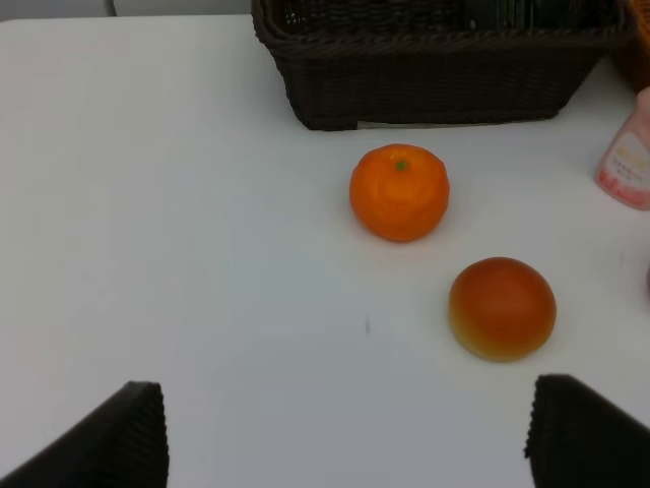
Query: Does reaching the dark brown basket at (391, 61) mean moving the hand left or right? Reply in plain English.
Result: The side of the gripper that the dark brown basket at (391, 61) is on is the right.
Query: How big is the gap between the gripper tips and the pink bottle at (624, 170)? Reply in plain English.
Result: The pink bottle at (624, 170) lies roughly 38.6 centimetres from the fingertips.
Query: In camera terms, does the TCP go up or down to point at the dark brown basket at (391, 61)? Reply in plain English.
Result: In the gripper's camera frame, the direction toward the dark brown basket at (391, 61) is up.
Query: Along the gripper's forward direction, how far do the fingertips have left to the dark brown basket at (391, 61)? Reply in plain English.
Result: The remaining forward travel before the fingers are even with the dark brown basket at (391, 61) is 35.6 centimetres.
